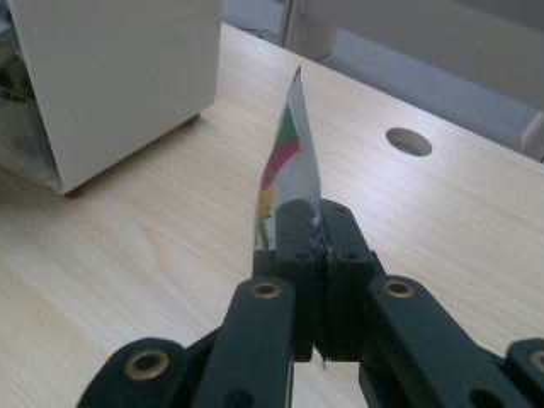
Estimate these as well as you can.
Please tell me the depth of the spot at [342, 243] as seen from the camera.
Looks like 8.4cm.

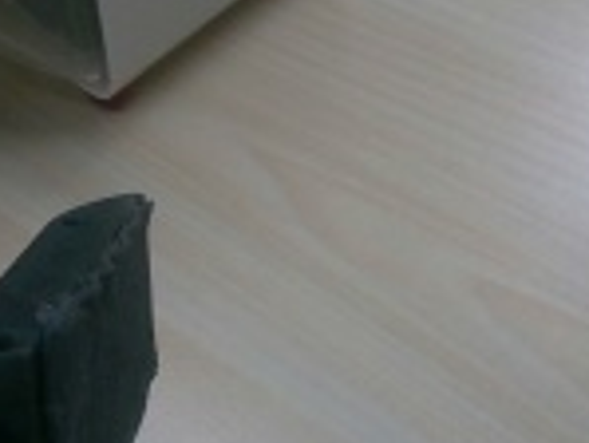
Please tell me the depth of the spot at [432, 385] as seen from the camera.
Looks like 22.6cm.

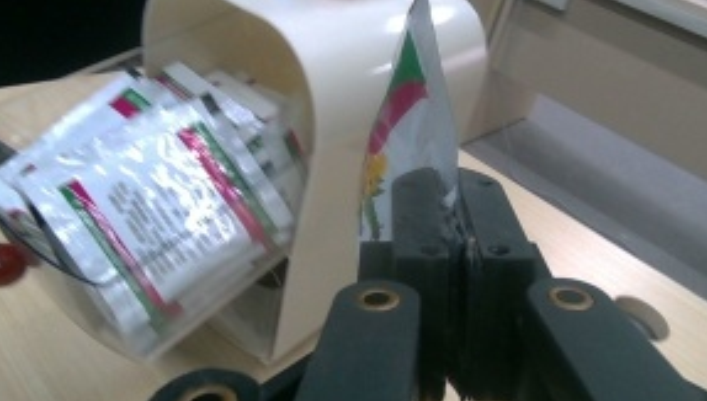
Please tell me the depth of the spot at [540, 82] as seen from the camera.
Looks like 160.0cm.

